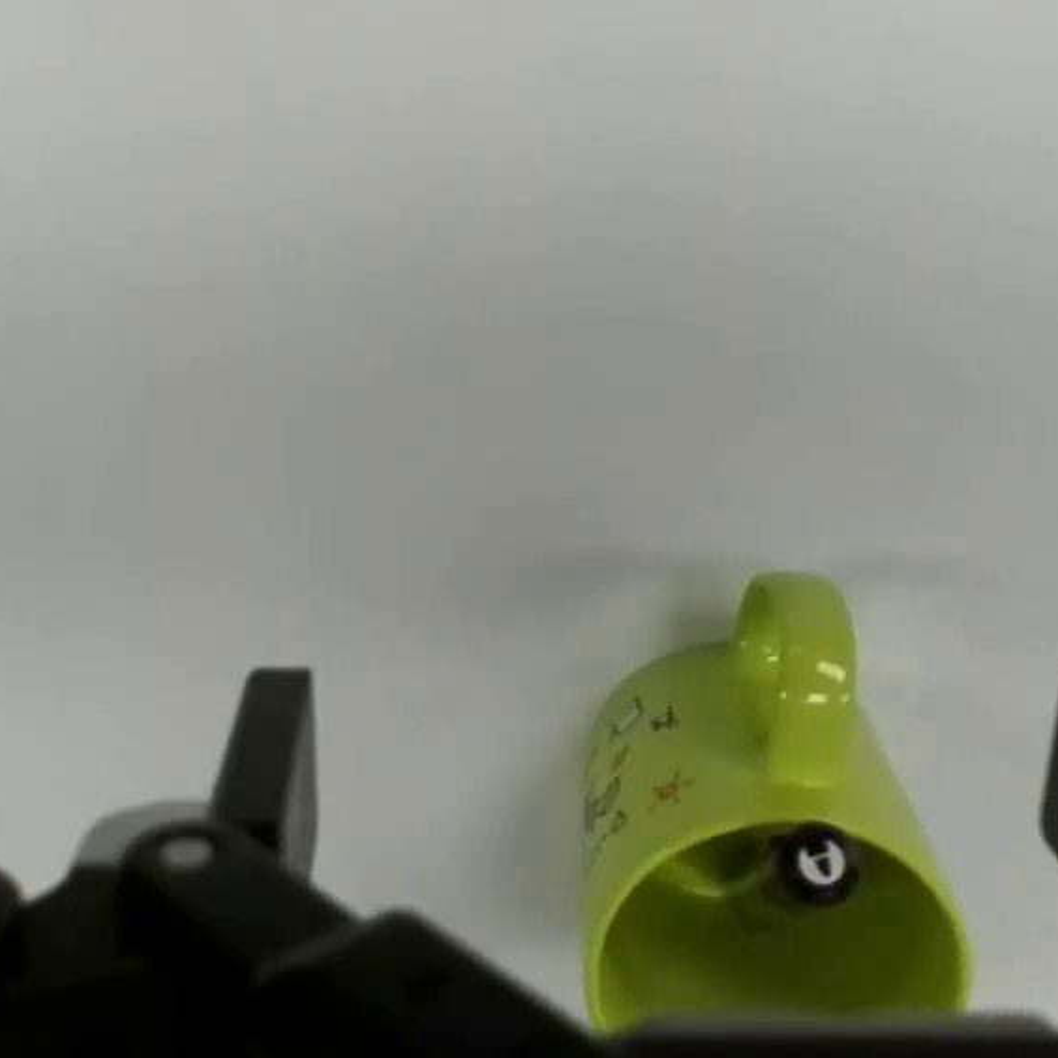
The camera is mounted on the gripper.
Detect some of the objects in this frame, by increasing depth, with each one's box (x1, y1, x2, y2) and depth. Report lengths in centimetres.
- small black ball: [775, 824, 861, 906], 27.2 cm
- yellow-green mug: [580, 574, 970, 1030], 37.5 cm

